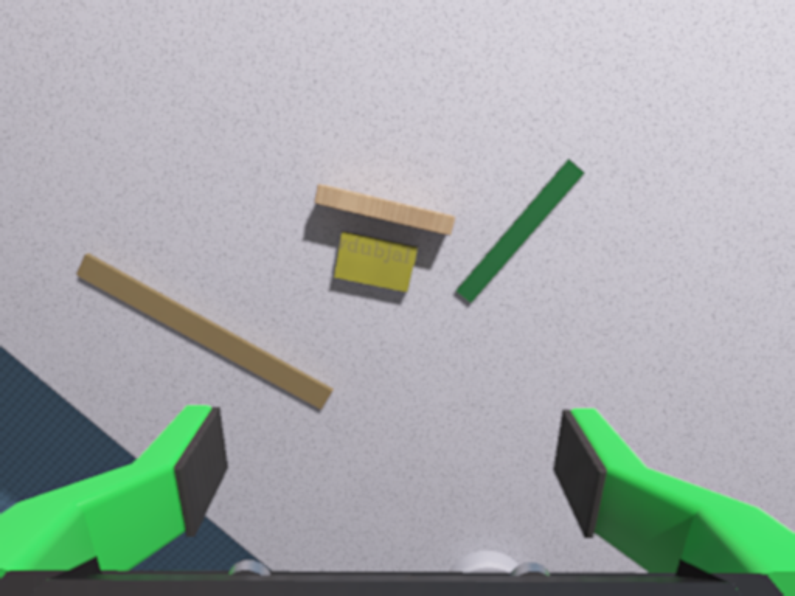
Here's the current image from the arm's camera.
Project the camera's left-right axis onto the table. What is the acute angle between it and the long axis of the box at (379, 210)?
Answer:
13 degrees
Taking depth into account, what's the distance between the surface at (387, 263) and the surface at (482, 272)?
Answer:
90 millimeters
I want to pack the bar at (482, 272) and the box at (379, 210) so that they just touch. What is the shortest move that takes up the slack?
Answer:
41 millimeters
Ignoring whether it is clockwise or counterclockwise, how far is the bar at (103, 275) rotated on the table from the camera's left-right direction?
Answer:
31 degrees
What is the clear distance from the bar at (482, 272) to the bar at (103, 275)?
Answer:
159 millimeters
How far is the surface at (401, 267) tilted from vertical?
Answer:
90 degrees
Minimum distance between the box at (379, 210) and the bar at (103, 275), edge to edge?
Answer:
157 millimeters
